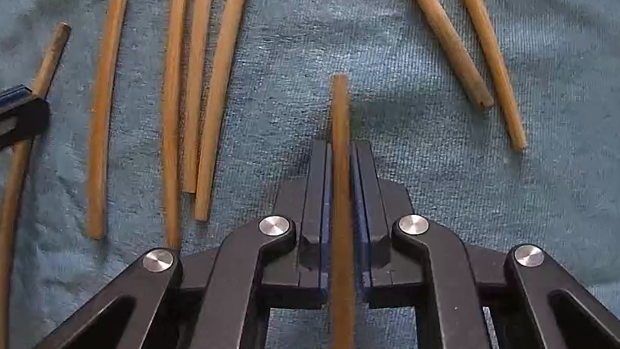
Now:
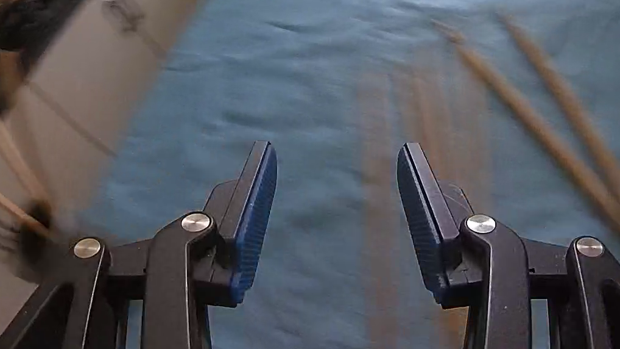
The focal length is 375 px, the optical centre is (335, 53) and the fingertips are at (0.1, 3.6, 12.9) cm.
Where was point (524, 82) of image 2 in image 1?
out of view
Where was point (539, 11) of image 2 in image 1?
out of view
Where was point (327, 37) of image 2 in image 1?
out of view
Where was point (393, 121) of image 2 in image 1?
out of view
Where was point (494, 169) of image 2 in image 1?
out of view
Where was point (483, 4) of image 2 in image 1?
out of view
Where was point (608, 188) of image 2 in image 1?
[460, 16]
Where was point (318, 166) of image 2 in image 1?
out of view
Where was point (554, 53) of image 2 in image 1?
out of view
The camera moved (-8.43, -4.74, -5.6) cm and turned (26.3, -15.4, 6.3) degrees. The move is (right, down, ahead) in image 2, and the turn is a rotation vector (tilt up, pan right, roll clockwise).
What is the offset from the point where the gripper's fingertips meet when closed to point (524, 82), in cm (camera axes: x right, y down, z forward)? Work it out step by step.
Match in image 1: out of view, so can't triangulate
Depth ≈ 25.6 cm
Right of the camera ≈ 14.3 cm
Down from the camera ≈ 2.2 cm
Offset = (right, down, depth) − fingertips = (14.3, 2.2, 25.6) − (0.1, 3.6, 12.9) = (14.2, -1.4, 12.7) cm
Between the fingers? no
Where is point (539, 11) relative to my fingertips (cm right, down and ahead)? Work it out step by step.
Match in image 1: out of view, so can't triangulate
Depth ≈ 29.5 cm
Right of the camera ≈ 18.0 cm
Down from the camera ≈ -3.7 cm
Offset = (right, down, depth) − fingertips = (18.0, -3.7, 29.5) − (0.1, 3.6, 12.9) = (17.9, -7.3, 16.6) cm
Between the fingers? no
